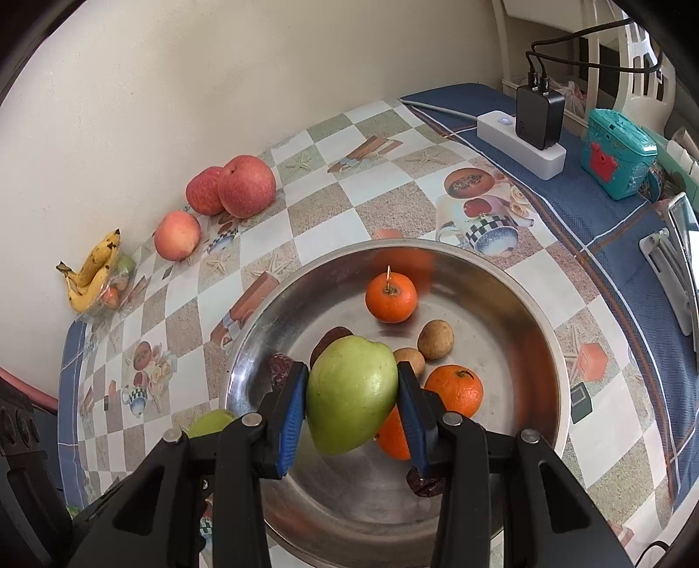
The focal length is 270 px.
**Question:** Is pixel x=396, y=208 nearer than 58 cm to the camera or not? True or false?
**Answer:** true

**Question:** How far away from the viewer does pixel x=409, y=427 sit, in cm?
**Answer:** roughly 8.6 cm

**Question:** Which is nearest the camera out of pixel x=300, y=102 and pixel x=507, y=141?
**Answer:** pixel x=507, y=141

